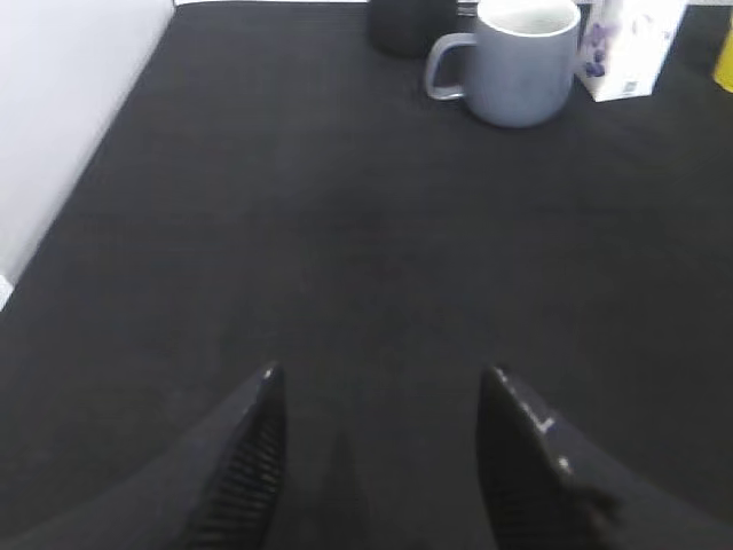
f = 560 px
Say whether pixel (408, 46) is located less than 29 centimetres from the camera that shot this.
Nope.

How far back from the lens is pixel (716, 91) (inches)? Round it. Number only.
20

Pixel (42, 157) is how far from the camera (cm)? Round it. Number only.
41

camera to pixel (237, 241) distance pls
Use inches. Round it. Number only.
15

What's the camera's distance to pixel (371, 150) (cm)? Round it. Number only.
45

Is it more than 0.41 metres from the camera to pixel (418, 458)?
Nope.

